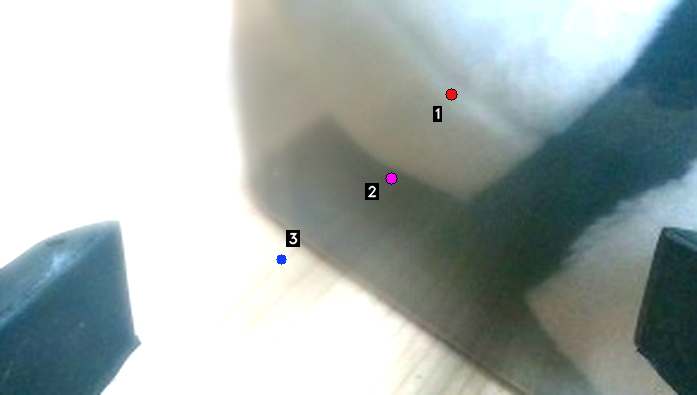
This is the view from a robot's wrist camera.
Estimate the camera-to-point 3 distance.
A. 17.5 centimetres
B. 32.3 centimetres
A
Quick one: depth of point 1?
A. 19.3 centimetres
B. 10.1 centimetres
B
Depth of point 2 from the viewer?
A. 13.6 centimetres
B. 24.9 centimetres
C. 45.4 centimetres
A
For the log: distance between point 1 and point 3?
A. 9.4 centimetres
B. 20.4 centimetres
A
